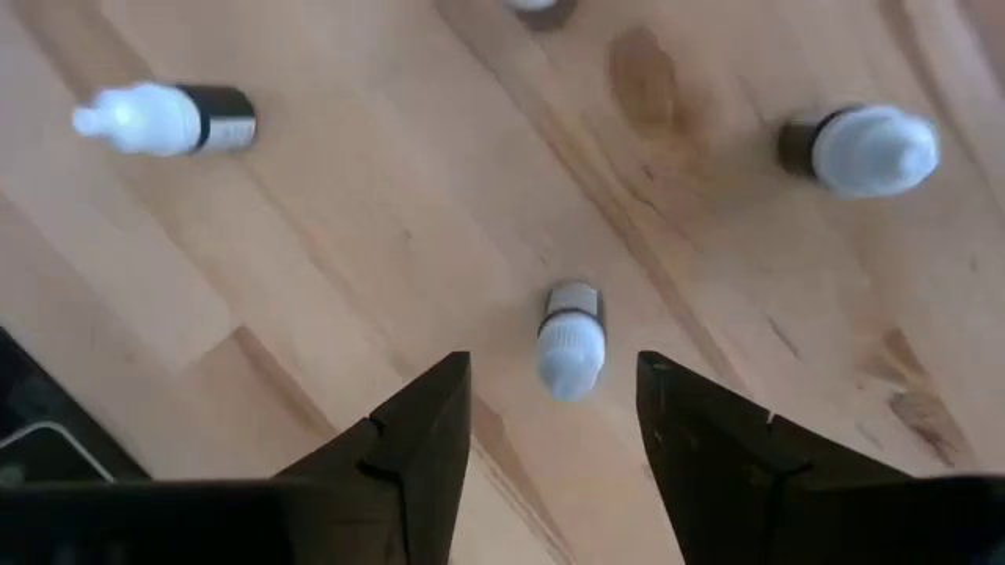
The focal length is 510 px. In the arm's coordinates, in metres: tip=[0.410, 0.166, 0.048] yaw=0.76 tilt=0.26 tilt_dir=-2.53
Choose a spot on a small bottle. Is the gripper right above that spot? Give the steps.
Small bottle: pixel (162, 120)
Where the gripper would land: (569, 344)
Gap right in the image: about -0.103 m
Gap up in the image: about 0.050 m
Image right, in the arm's axes = (cos(yaw), sin(yaw)) = (cos(0.76), sin(0.76)) = (0.725, 0.689)
Image up, in the arm's axes = (-sin(yaw), cos(yaw)) = (-0.689, 0.725)
Move = gap right * image right + gap up * image up = -0.103 * (0.725, 0.689) + 0.050 * (-0.689, 0.725) = (-0.109, -0.035) m
Goal = tip + move = (0.410, 0.166) + (-0.109, -0.035) = (0.301, 0.131) m
Length of the move = sqrt((-0.109)^2 + (-0.035)^2) = 0.114 m
Lined up (within 0.02 m)? 0.114 >= 0.02, so no
